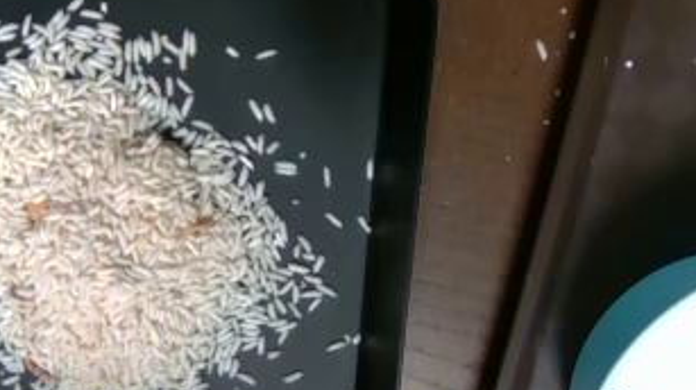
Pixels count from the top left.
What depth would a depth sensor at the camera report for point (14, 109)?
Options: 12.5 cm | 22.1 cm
22.1 cm
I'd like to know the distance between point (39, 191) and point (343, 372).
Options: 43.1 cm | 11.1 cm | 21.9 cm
11.1 cm
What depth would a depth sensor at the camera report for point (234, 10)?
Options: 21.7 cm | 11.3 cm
21.7 cm
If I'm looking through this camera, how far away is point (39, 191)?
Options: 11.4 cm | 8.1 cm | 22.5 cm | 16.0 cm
22.5 cm
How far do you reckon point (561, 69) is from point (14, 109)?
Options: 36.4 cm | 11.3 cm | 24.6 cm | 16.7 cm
16.7 cm
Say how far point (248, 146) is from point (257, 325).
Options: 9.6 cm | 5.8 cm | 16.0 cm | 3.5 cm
5.8 cm
